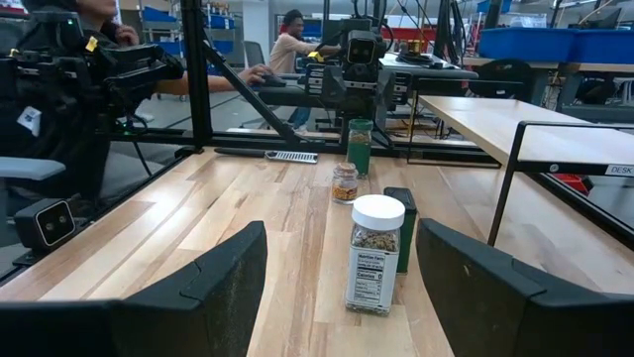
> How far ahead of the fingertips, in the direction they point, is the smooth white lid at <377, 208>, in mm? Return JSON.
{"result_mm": 153}
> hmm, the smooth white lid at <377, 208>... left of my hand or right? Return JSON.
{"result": "right"}
